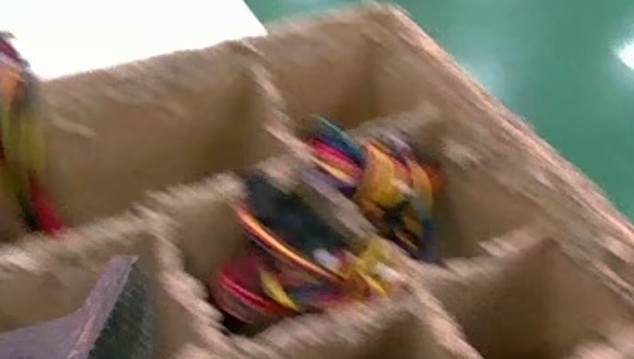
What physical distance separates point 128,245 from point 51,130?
92 millimetres

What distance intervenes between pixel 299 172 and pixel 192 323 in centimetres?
9.8

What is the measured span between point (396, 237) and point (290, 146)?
0.075m

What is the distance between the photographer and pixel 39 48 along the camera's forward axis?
2.572 ft

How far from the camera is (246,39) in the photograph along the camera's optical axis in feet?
1.421

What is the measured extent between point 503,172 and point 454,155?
0.108 feet

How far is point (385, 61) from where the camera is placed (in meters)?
0.466

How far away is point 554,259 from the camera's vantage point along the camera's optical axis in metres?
0.396

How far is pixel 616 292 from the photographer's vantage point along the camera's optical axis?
37.3 centimetres

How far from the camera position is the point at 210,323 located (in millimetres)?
323

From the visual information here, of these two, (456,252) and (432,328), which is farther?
(456,252)

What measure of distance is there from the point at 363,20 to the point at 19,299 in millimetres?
237

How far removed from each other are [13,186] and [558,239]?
10.59 inches

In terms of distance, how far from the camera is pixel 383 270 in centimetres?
35.2

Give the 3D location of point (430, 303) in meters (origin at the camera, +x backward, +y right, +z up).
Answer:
(-0.343, 0.050, -0.054)

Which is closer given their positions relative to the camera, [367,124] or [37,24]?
[367,124]

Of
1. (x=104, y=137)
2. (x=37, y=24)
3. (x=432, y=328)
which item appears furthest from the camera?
(x=37, y=24)

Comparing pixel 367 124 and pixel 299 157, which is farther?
pixel 367 124

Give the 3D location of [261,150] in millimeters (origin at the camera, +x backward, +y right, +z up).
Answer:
(-447, -30, 16)

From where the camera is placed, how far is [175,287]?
1.106 feet

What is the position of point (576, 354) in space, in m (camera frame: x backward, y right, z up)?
(-0.395, 0.133, -0.089)

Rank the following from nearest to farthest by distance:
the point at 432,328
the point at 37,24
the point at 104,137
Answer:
the point at 432,328 → the point at 104,137 → the point at 37,24

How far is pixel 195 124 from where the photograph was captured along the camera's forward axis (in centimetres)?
44.6
